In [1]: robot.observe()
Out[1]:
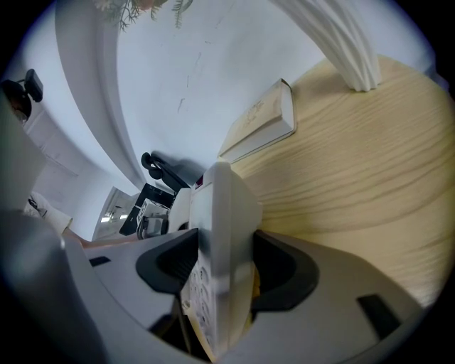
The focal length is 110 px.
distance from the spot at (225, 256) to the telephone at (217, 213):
33 millimetres.
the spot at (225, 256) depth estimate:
66 millimetres.
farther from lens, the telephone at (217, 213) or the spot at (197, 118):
The spot at (197, 118).
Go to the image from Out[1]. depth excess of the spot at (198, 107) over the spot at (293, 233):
249 millimetres.
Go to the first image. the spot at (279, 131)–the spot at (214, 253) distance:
189 millimetres.
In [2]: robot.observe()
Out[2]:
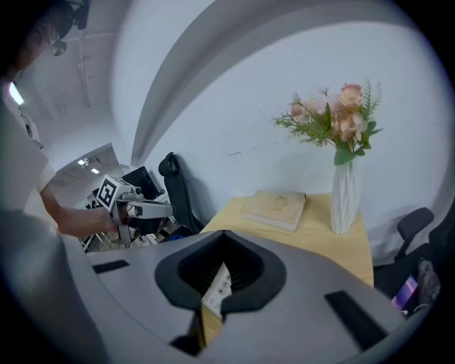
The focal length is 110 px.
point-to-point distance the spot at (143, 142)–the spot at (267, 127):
1473 millimetres.
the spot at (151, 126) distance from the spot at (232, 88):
904 millimetres.
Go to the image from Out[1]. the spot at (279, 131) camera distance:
160 millimetres.
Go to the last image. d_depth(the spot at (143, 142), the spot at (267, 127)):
777 millimetres.
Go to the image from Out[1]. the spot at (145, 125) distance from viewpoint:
478 millimetres.
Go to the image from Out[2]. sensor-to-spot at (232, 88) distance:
356 millimetres.
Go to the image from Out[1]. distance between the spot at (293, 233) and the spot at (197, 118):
461 millimetres.
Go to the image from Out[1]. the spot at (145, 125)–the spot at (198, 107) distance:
372 millimetres.
